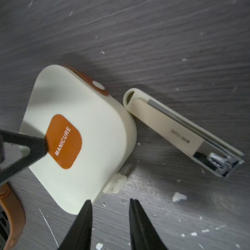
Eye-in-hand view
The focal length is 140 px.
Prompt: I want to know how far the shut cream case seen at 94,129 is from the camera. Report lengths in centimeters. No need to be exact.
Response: Looks like 11 cm.

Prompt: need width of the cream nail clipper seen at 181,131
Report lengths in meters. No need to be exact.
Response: My estimate is 0.02 m.

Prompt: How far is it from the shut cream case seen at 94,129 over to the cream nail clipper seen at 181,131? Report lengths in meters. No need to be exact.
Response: Just about 0.06 m.

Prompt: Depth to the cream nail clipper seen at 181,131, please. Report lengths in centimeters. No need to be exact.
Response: Estimated at 10 cm.

